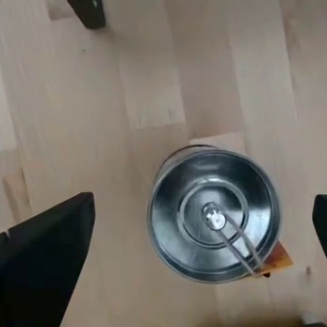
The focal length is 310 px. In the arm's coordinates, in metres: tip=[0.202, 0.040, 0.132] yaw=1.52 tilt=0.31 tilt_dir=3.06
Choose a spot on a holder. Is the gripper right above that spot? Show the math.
Holder: at (213, 219)
Where the gripper would land: (197, 186)
Error right in the picture ≈ 0.008 m
Error up in the picture ≈ -0.018 m
Picture right, in the arm's axes = (cos(yaw), sin(yaw)) = (cos(1.52), sin(1.52)) = (0.051, 0.999)
Picture up, in the arm's axes = (-sin(yaw), cos(yaw)) = (-0.999, 0.051)
Move = error right × picture right + error up × picture up = 0.008 × (0.051, 0.999) + (-0.018) × (-0.999, 0.051) = (0.018, 0.007) m
New position = tip + move = (0.202, 0.040) + (0.018, 0.007) = (0.220, 0.047) m
Length of the move = √(0.018² + 0.007²) = 0.019 m
Lined up (within 0.02 m)? 0.019 < 0.02, so yes
